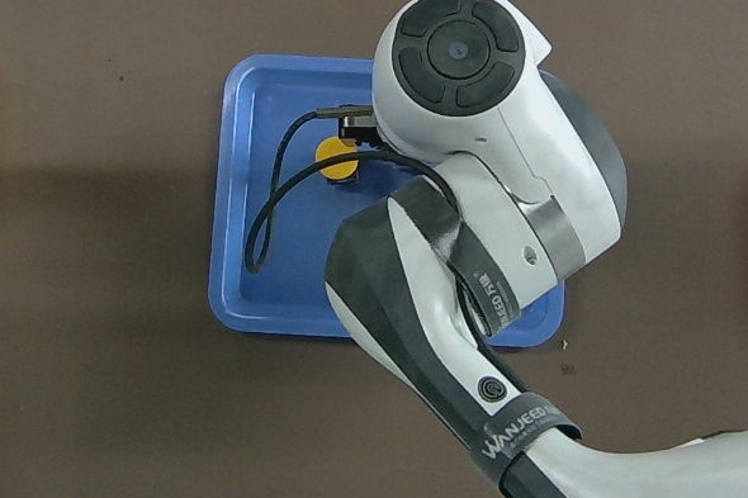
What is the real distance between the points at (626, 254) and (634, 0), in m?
0.254
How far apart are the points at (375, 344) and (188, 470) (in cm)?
45.0
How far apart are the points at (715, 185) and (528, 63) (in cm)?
47.7
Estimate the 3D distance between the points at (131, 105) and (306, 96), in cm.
17.5
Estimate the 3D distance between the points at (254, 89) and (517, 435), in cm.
52.5
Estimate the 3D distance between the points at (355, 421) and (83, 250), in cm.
31.2
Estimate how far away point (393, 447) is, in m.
0.821
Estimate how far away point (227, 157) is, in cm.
83.3
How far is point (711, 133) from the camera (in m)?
0.855
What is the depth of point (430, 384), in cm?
43.7
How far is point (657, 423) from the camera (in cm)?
82.9
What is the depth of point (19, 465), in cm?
81.5
